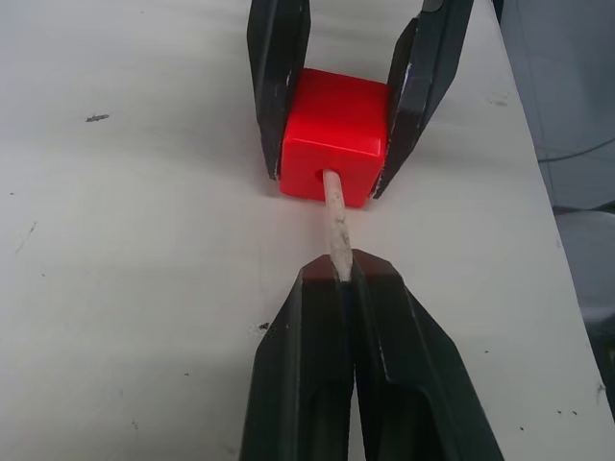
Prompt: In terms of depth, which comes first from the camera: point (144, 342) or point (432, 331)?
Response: point (432, 331)

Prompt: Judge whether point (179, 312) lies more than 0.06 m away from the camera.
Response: yep

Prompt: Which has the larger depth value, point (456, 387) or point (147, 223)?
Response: point (147, 223)

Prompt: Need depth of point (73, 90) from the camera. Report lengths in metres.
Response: roughly 0.146 m

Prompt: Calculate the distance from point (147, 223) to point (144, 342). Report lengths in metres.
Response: roughly 0.039 m

